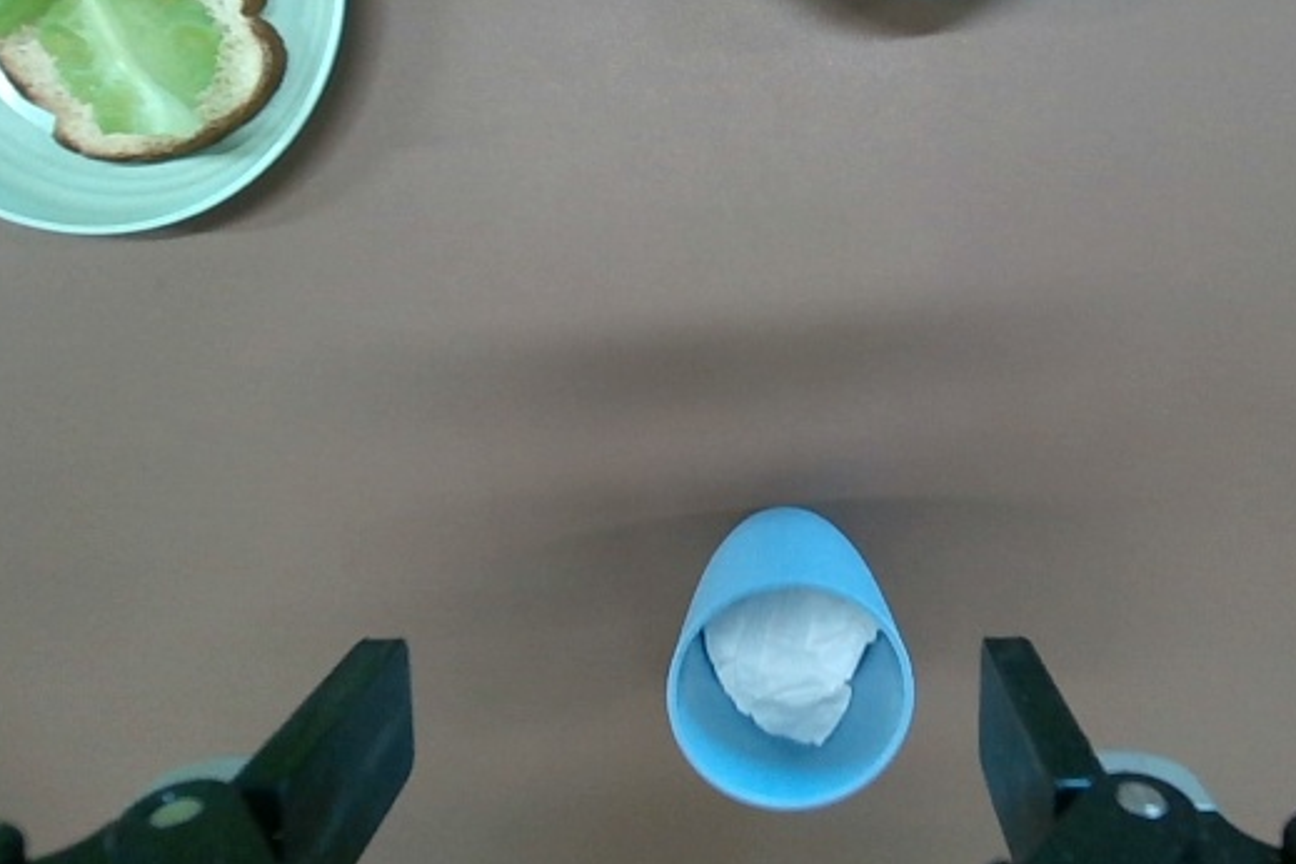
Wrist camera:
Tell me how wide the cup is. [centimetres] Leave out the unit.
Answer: 8.2
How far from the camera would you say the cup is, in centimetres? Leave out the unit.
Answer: 32.3
